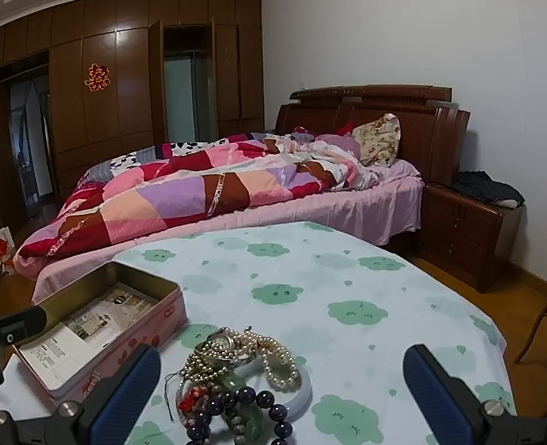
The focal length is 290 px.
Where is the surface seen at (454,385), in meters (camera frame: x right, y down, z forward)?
(0.055, 0.047, 0.065)

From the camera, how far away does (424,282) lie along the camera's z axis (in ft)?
1.19

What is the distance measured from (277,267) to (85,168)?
327.2cm

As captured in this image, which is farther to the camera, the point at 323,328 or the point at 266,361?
the point at 323,328

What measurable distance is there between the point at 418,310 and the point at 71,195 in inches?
68.46

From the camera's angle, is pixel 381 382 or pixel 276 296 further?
pixel 276 296

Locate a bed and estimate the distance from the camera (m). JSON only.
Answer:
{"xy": [212, 196], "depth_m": 1.093}

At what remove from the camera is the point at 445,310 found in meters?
0.30

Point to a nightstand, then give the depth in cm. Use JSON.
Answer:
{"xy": [469, 225], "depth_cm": 127.7}

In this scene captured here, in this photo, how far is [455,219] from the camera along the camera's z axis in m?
1.35

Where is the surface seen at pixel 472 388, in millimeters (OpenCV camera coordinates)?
(185, 145, 189)

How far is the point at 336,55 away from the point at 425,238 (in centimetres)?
186.1

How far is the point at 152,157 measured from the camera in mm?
2000

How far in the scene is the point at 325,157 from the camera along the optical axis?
1555 millimetres

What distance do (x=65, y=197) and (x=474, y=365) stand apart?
367.9 cm

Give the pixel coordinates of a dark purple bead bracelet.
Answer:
[241, 434]

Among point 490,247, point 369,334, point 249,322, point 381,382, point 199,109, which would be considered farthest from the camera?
point 199,109

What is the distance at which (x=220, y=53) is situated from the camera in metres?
3.10

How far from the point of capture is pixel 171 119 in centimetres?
379.0

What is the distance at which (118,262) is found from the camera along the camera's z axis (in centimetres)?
37.8
